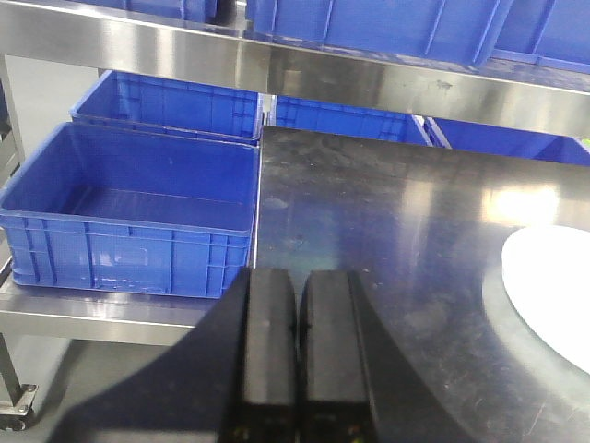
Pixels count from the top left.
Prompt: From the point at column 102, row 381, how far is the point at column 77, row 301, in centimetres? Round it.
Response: 42 cm

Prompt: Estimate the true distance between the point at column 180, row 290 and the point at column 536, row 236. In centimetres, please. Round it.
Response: 62 cm

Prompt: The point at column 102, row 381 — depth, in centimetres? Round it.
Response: 113 cm

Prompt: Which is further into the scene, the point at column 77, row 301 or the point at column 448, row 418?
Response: the point at column 77, row 301

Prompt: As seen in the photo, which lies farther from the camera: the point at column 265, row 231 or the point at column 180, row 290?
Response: the point at column 180, row 290

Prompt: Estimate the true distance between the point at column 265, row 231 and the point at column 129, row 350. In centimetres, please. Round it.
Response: 97 cm

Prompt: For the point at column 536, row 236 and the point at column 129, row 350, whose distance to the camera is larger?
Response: the point at column 129, row 350

